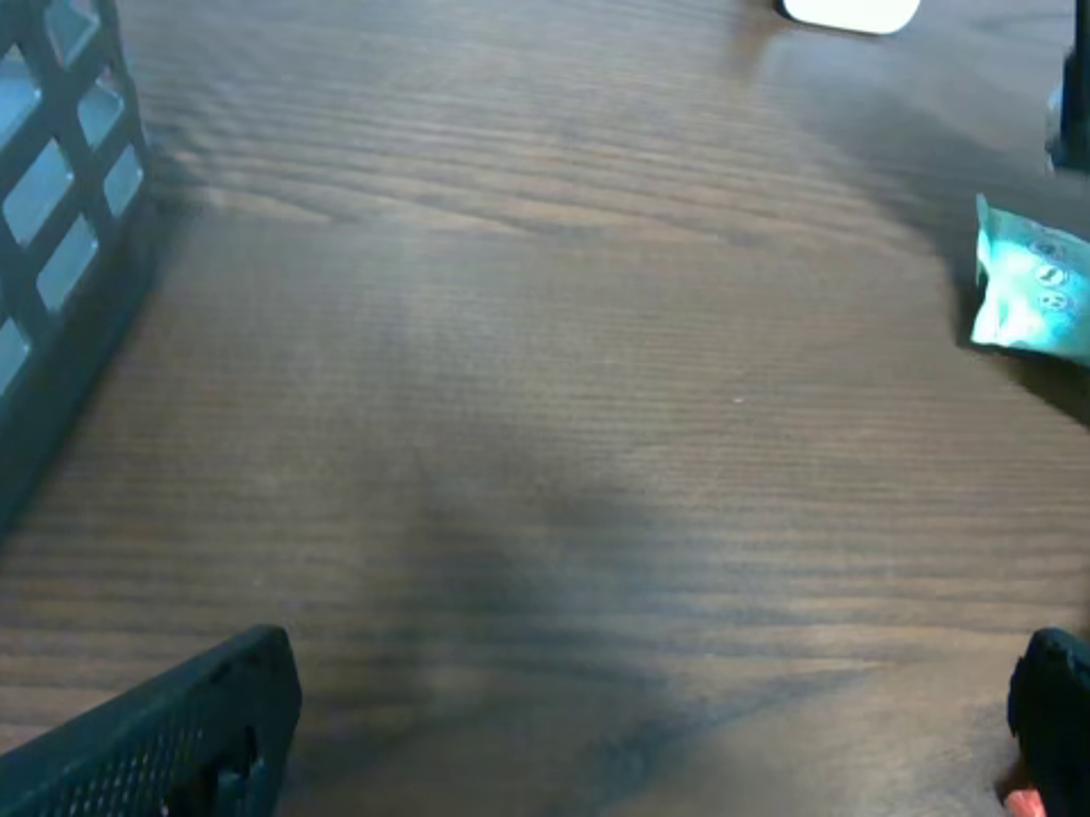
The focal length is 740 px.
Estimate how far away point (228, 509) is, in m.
0.208
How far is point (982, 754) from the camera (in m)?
0.211
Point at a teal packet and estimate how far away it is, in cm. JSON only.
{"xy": [1070, 291], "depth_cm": 28.5}
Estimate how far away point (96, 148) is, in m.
0.185
